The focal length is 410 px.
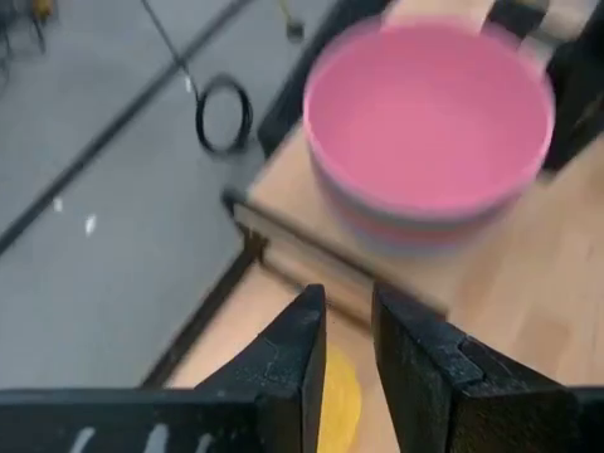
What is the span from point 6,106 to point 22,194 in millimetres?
484

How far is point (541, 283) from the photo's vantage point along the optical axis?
460 mm

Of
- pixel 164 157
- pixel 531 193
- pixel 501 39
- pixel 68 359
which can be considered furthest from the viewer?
pixel 164 157

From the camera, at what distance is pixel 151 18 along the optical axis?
195.9cm

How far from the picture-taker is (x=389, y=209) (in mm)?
233

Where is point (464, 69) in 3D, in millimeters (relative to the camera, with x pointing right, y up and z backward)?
(113, 108, -277)

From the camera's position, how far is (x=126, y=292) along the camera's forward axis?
1423 mm

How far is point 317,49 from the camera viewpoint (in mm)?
1023

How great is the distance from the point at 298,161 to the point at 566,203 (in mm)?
358

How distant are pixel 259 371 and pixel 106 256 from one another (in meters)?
1.590

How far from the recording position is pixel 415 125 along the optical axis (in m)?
0.285

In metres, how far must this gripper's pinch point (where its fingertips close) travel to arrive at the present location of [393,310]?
0.024

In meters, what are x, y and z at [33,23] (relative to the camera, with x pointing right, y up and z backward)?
(-1.302, 0.986, -2.023)

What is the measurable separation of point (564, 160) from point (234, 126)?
1482 millimetres

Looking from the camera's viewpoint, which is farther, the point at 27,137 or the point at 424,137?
the point at 27,137

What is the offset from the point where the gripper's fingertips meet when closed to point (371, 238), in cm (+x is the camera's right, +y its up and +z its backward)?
(3.3, 1.2, -16.8)

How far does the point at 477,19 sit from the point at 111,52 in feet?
6.235

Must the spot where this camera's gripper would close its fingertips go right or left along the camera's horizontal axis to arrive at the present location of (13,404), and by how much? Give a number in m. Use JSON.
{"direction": "left", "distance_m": 0.039}

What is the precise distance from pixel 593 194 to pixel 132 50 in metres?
1.959

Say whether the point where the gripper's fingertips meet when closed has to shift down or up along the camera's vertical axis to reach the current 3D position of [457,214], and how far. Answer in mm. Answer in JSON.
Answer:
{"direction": "up", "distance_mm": 27}

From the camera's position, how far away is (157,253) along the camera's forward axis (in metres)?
1.472

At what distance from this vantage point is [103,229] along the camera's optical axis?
1.535m

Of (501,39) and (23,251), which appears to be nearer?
(501,39)

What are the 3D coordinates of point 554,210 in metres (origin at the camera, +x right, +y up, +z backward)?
(0.318, 0.020, -0.498)

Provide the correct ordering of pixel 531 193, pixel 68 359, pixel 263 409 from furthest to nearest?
pixel 68 359
pixel 531 193
pixel 263 409

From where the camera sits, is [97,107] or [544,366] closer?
[544,366]

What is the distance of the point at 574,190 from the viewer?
50.6cm
